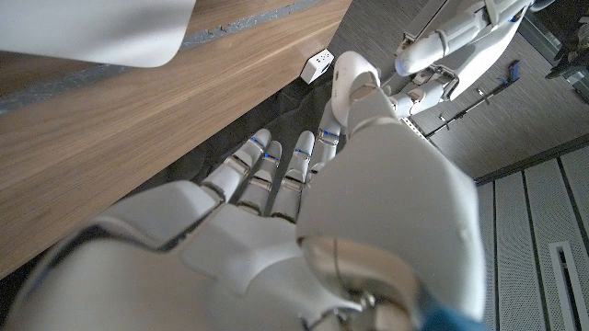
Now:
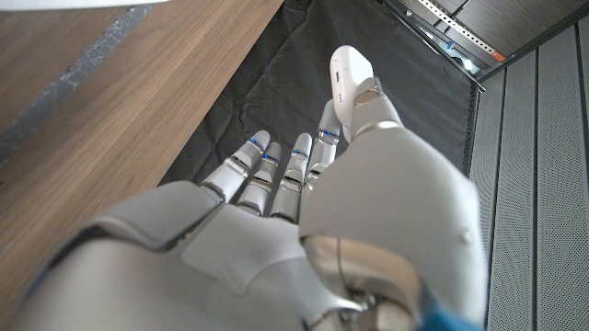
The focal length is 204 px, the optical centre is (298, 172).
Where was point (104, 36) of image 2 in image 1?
[61, 78]
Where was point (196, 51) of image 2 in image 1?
[174, 108]
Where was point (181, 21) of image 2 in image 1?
[163, 83]
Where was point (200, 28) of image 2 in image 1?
[183, 92]
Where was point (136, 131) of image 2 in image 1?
[71, 167]
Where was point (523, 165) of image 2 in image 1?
[485, 288]
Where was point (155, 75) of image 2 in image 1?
[117, 120]
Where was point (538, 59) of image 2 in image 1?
[496, 191]
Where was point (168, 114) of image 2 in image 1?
[122, 156]
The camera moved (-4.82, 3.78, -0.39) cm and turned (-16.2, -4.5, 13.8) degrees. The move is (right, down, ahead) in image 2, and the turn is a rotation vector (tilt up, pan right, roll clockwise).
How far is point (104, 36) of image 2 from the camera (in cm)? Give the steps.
Same point in image 1: (61, 78)
Lens distortion: small, but non-square pixels can throw off triangulation
Estimated depth: about 19.7 cm
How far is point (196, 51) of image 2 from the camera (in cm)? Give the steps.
Same point in image 1: (174, 108)
Lens distortion: small, but non-square pixels can throw off triangulation
Estimated depth: about 33.7 cm
